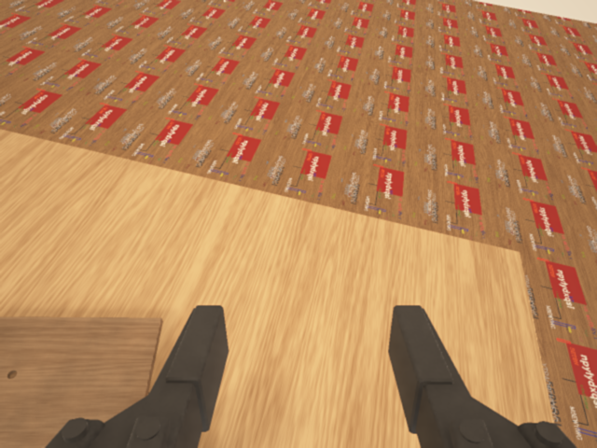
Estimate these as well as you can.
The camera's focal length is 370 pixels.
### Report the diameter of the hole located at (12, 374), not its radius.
10 mm

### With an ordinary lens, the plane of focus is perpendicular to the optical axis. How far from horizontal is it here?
41 deg

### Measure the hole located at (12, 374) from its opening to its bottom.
6 mm

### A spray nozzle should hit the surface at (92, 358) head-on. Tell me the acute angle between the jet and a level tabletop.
90 deg

